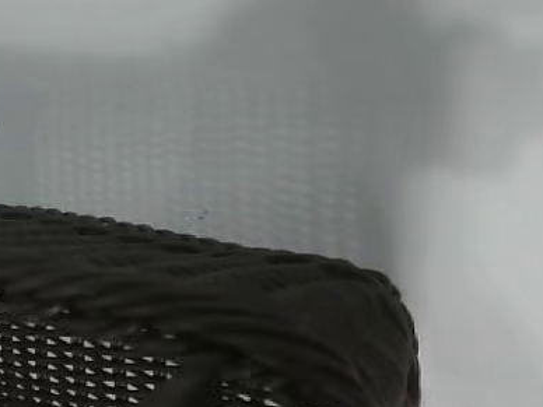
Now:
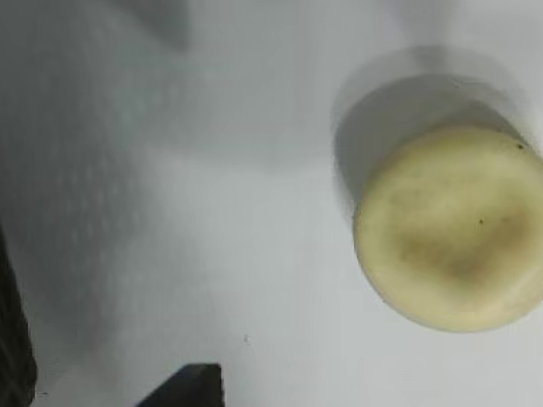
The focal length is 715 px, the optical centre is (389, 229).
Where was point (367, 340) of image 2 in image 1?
out of view
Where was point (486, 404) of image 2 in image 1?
out of view
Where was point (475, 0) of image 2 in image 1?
out of view
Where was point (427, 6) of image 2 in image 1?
out of view
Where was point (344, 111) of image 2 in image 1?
out of view
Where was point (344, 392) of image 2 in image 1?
out of view
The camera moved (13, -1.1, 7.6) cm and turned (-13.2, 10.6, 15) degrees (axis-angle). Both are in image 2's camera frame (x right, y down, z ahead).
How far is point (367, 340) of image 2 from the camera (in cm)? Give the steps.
In image 1: out of view, so can't triangulate
Depth ≈ 23.8 cm
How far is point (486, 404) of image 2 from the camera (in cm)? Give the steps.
In image 1: out of view, so can't triangulate
Depth ≈ 24.1 cm
